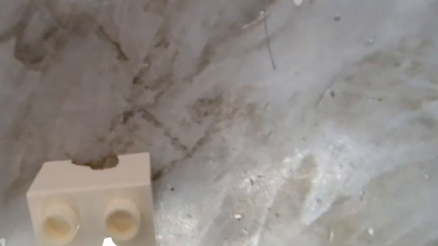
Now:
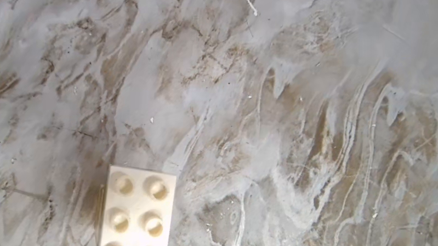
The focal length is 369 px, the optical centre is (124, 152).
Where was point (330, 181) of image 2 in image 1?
out of view
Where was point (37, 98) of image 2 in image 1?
out of view
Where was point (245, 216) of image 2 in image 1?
out of view
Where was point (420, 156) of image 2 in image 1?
out of view
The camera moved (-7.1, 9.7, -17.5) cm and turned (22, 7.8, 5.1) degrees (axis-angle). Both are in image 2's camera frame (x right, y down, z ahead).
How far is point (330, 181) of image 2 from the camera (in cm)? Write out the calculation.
In image 1: out of view, so can't triangulate
Depth ≈ 28.4 cm
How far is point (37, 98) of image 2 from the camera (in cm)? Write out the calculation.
In image 1: out of view, so can't triangulate
Depth ≈ 26.4 cm
